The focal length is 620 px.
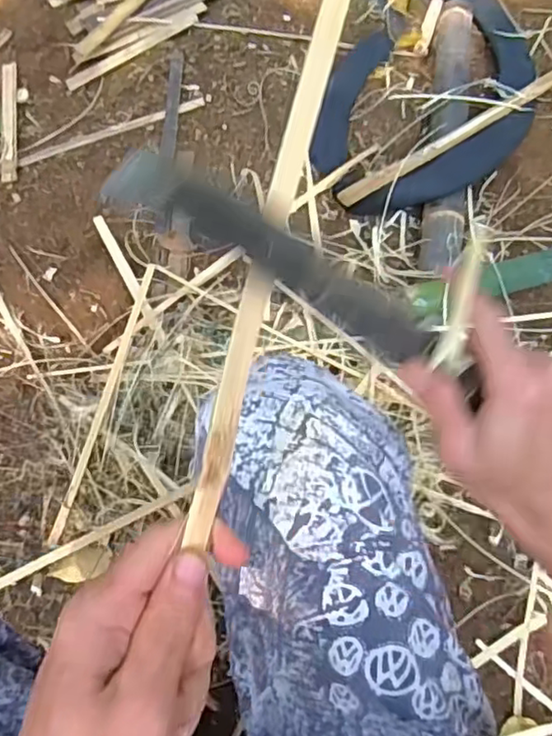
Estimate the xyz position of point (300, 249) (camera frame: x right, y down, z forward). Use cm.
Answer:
(1.1, -5.5, 28.5)

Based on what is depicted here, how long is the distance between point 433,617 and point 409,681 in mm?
41

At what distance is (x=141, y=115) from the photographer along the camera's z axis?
40.14 inches

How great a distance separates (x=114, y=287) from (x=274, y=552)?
25.90 inches

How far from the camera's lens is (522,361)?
324 mm

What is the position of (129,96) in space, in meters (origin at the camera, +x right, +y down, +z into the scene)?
(-0.250, -0.463, 1.033)

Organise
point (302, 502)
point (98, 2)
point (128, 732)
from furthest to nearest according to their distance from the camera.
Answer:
point (98, 2)
point (302, 502)
point (128, 732)

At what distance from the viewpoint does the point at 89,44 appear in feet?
3.450

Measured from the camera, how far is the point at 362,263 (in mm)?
919

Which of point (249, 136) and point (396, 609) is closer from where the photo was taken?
point (396, 609)

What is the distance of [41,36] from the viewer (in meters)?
1.060

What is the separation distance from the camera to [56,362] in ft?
2.924

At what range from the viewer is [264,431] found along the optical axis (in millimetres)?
376

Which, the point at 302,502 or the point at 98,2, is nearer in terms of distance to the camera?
the point at 302,502

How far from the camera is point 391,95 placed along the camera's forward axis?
1.090 m

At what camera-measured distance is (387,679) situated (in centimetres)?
39.2

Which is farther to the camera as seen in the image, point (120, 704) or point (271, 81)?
point (271, 81)

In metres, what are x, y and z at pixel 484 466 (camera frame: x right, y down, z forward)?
(0.110, 0.052, 0.336)

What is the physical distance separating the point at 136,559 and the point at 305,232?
30.70 inches

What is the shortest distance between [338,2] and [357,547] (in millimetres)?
298

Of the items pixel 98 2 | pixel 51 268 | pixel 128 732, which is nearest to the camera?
pixel 128 732

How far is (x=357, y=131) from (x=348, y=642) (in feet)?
2.997
